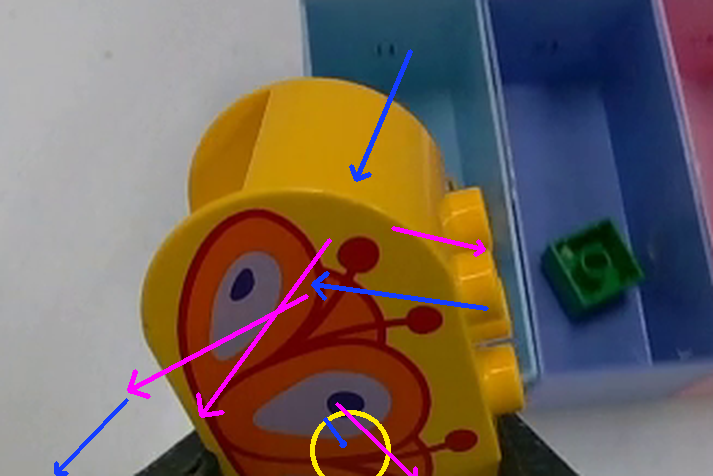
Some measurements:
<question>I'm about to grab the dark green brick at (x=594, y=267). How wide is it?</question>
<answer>0.037 meters</answer>
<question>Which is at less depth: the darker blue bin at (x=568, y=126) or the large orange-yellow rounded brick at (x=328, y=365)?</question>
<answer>the large orange-yellow rounded brick</answer>
